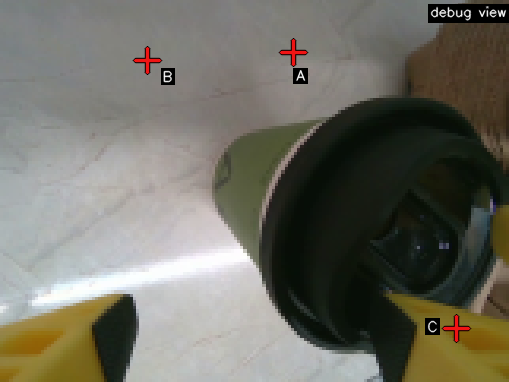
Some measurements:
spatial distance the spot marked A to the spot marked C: 17.6 centimeters
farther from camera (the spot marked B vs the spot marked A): the spot marked A
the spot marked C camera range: 6.8 centimeters
